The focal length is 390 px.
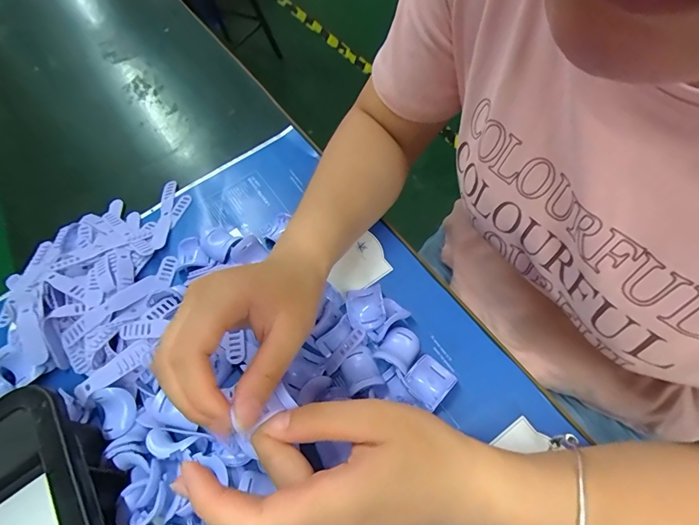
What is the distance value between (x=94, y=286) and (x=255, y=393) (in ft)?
0.820

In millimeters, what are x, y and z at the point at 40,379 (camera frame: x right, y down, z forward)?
(-262, 100, 334)

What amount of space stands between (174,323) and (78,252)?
254 millimetres

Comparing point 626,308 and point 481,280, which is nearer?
point 626,308

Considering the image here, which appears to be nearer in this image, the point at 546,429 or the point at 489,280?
the point at 546,429

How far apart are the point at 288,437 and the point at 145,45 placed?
62.0 centimetres

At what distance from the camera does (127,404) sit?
0.302 metres

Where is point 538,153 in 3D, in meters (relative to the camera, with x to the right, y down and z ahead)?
(0.111, -0.064, 0.231)

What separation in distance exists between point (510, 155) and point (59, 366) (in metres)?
0.395

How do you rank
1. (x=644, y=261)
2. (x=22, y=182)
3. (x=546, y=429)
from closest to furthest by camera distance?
1. (x=644, y=261)
2. (x=546, y=429)
3. (x=22, y=182)

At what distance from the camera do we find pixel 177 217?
41.3cm

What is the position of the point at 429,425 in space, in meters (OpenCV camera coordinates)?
(0.042, 0.085, 0.204)

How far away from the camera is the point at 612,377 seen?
1.115ft

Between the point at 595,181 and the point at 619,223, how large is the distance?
24mm

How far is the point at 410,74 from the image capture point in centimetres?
31.0

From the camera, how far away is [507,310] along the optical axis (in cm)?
39.1

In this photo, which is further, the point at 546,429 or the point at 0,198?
the point at 0,198

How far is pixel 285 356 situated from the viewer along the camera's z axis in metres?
0.216

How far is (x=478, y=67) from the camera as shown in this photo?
9.76 inches

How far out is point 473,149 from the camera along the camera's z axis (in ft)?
0.888

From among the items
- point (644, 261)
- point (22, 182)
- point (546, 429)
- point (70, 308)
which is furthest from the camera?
point (22, 182)

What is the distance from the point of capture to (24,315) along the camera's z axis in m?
0.336

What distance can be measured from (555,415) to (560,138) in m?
0.193
